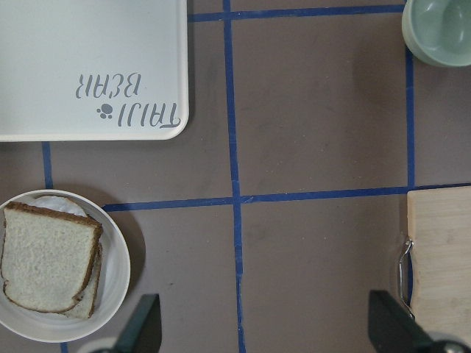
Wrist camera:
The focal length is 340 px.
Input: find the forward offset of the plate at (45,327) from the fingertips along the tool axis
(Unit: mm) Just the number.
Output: 276
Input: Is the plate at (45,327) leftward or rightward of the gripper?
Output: left
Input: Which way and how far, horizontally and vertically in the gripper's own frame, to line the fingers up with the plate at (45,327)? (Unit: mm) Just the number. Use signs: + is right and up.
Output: (-269, -176)
